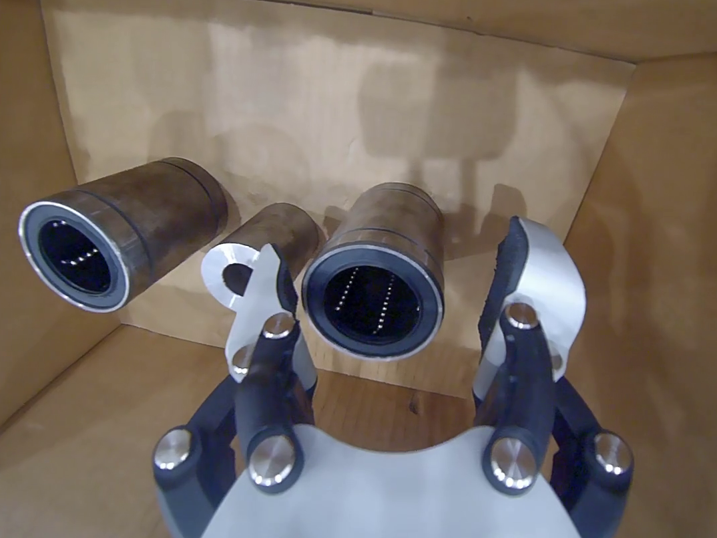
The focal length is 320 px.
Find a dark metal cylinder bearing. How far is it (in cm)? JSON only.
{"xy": [101, 240], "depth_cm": 11.2}
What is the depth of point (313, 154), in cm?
16.0
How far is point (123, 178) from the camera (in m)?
0.132
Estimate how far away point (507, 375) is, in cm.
7.2
